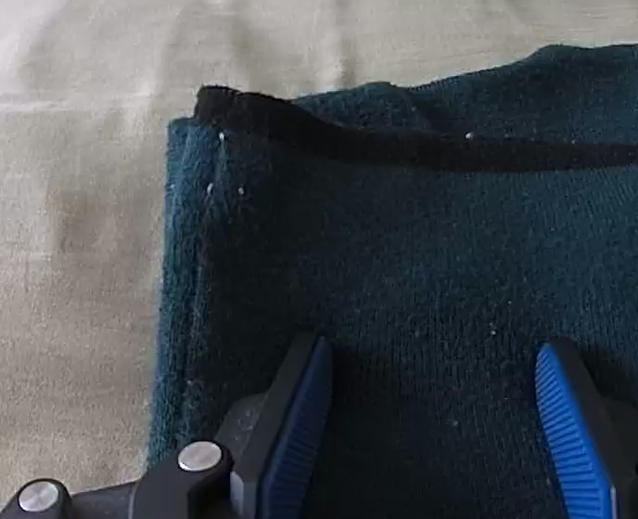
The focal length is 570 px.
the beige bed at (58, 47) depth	203 mm
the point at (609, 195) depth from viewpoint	131 mm
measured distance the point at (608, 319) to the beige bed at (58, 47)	216 mm
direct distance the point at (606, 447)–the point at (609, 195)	78 mm
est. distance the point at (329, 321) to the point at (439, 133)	62 mm
